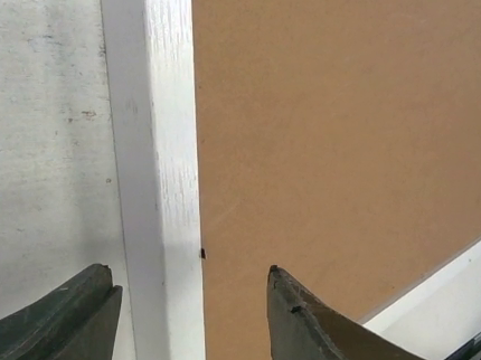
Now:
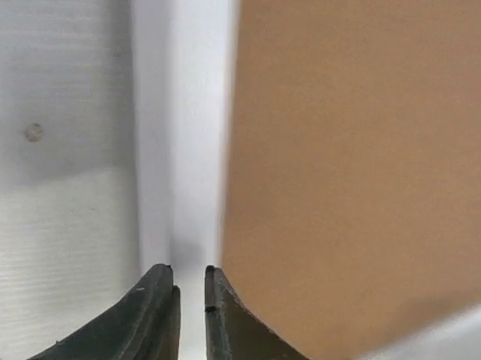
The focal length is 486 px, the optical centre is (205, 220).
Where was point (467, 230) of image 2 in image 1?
[390, 220]
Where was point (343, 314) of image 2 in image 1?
hidden
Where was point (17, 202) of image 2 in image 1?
out of view
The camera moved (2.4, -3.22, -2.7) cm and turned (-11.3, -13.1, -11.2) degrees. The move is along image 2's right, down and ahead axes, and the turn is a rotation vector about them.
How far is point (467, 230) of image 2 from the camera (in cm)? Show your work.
Match in image 1: (390, 220)
Lens distortion: small
With the camera's turn undone = (390, 220) rotated by (11.3, 13.1, 11.2) degrees = (541, 170)
Parallax in x = 541 - 467 = 74 px
Pixels from centre = 541 - 205 = 336 px
Depth = (focal length · move right - pixels from centre · move ahead) / parallax = (486 · 2.4 - 336 · (-2.7)) / 74 = (1166.4 - (-907.2)) / 74 = 2073.6 / 74 = 28.0 cm
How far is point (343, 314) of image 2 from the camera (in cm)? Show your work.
Match in image 1: hidden, so can't triangulate
Estimated depth ≈ 28.5 cm
